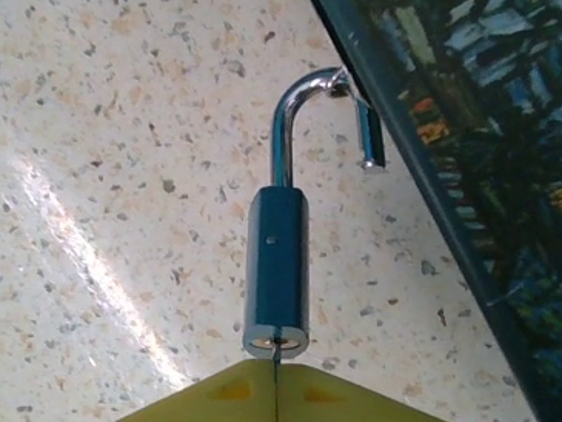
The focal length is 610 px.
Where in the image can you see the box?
(545, 102)

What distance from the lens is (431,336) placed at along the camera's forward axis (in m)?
0.149

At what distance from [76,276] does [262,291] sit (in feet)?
0.304

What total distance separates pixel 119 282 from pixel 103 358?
0.021 metres

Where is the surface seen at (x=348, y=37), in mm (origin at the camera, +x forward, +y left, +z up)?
(78, -9, 23)

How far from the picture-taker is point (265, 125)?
0.157 meters

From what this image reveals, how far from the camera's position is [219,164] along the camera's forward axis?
16.0 centimetres

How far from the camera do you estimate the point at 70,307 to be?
171 millimetres

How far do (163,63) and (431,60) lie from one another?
10.4cm

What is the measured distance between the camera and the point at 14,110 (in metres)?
0.174

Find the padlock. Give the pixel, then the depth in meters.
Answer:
(277, 271), 0.097 meters

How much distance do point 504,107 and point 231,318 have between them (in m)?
0.104

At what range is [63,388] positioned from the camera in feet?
0.563

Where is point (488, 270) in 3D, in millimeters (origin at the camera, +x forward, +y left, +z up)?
(74, -25, -7)

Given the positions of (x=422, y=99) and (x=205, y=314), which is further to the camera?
(x=205, y=314)

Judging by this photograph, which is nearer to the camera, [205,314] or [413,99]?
[413,99]

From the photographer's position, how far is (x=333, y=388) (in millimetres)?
83

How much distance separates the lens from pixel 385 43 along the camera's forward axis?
0.077 m

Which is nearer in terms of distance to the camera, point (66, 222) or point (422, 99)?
point (422, 99)
